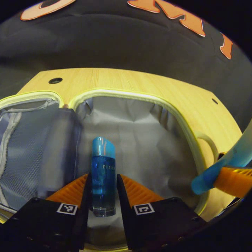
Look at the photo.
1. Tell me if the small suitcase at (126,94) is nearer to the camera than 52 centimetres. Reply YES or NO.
YES.
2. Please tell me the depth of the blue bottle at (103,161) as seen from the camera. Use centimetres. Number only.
14.5
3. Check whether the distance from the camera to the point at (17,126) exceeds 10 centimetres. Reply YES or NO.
YES.
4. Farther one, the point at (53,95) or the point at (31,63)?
point at (31,63)
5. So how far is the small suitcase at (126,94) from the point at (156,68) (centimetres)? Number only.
38.3
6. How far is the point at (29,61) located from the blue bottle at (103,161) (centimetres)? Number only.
56.7
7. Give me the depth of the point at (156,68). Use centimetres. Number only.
47.4
